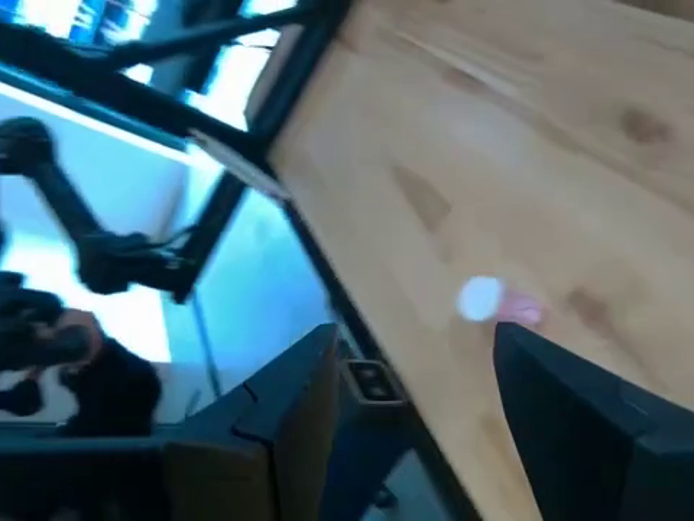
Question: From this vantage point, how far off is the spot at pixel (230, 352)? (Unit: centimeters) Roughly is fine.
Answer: The depth is 227 centimeters.

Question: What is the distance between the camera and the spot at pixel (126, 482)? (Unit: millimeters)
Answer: Maybe 37 millimeters.

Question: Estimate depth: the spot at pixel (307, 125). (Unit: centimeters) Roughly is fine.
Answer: Looks like 62 centimeters.

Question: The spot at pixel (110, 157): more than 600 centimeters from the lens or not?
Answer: Nope

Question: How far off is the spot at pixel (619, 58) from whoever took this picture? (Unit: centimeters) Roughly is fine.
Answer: The camera is 30 centimeters from the spot at pixel (619, 58).

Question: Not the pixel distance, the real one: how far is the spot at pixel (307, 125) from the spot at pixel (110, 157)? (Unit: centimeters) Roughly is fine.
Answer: It's about 318 centimeters.

